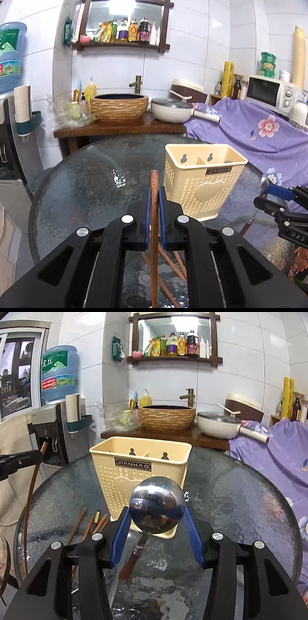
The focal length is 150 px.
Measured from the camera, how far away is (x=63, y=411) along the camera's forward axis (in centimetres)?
70.3

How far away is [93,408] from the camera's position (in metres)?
0.892

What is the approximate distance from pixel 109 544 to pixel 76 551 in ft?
0.069

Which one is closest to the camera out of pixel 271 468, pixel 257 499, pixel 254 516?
pixel 254 516

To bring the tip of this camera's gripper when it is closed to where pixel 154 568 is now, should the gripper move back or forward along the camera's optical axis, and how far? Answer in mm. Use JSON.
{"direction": "forward", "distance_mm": 59}

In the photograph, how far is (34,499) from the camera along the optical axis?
0.315 m

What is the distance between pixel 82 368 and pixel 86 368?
3.7 centimetres

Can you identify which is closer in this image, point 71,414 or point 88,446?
point 71,414

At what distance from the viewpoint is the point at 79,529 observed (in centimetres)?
24.9

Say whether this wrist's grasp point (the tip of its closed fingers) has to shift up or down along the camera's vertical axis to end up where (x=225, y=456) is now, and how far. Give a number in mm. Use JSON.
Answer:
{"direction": "up", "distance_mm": 83}

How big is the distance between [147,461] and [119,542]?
111mm

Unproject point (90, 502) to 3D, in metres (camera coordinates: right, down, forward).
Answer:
(-0.157, 0.088, 0.324)

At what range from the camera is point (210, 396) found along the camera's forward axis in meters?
1.018

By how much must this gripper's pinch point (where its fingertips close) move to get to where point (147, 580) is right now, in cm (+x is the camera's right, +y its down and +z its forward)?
(-1.6, 12.8, 3.9)

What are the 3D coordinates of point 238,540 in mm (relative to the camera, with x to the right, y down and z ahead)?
(163, 142, 219)

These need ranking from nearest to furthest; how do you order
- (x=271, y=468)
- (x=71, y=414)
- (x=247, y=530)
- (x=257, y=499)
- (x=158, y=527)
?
(x=158, y=527), (x=247, y=530), (x=257, y=499), (x=271, y=468), (x=71, y=414)

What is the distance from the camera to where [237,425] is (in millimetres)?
686

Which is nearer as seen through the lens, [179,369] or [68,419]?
[68,419]

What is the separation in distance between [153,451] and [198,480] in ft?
0.736

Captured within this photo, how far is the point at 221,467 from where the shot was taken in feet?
1.585

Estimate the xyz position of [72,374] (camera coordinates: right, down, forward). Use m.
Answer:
(-0.540, -0.609, 0.708)

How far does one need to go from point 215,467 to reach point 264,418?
38.22 inches

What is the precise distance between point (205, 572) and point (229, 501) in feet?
0.657

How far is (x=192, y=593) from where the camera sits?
0.144 metres

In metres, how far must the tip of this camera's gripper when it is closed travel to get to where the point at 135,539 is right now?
0.148

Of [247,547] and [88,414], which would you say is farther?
[88,414]

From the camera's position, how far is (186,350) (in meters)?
0.814
